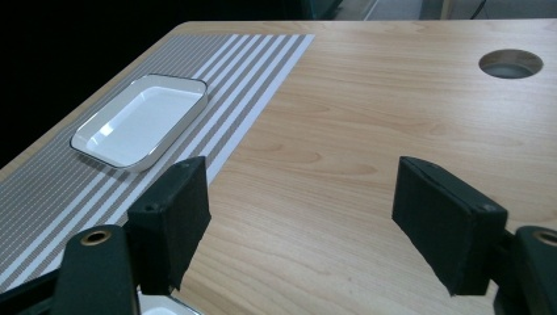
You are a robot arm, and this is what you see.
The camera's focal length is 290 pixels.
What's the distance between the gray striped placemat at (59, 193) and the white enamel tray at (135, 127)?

0.113 m.

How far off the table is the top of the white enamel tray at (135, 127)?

0.017 m.

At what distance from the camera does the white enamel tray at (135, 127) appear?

0.371 m.

